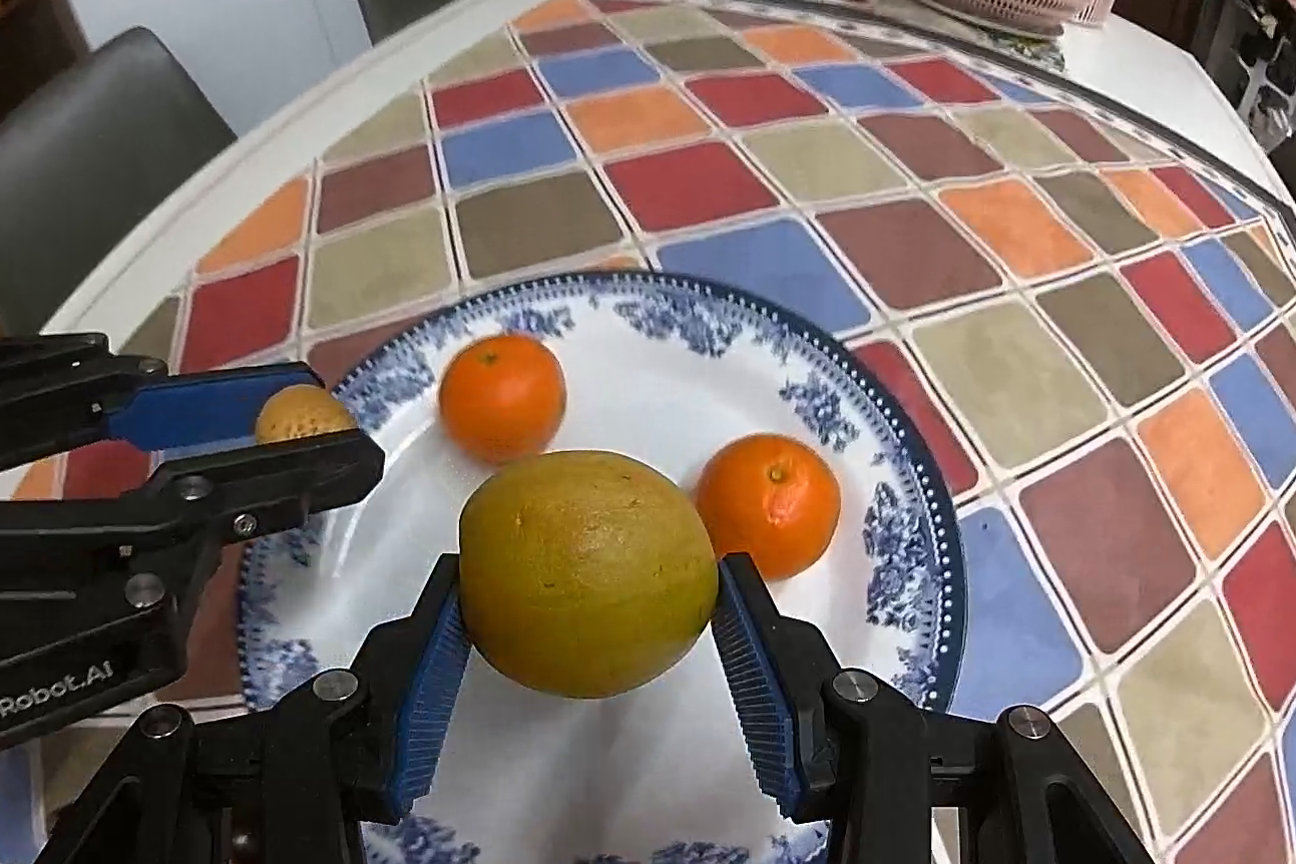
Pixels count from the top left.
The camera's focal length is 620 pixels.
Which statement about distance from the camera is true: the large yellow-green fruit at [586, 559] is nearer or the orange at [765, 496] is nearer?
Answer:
the large yellow-green fruit is nearer
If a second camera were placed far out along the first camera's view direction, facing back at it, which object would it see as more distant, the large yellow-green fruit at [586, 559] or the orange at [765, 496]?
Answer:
the large yellow-green fruit
